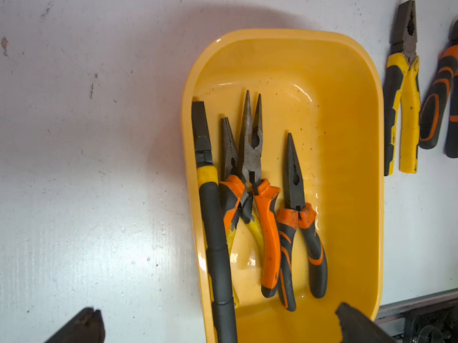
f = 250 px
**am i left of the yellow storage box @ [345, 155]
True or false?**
True

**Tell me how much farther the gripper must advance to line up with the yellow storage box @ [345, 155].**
15.6 cm.

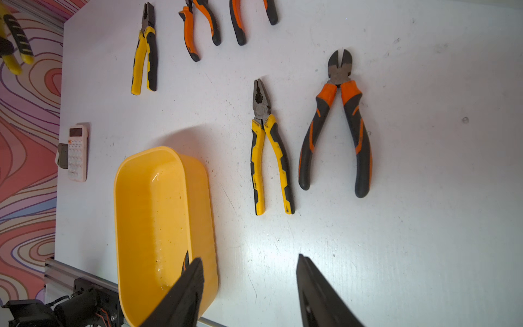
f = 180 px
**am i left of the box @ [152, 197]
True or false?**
False

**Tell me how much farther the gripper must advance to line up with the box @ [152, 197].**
22.8 cm.

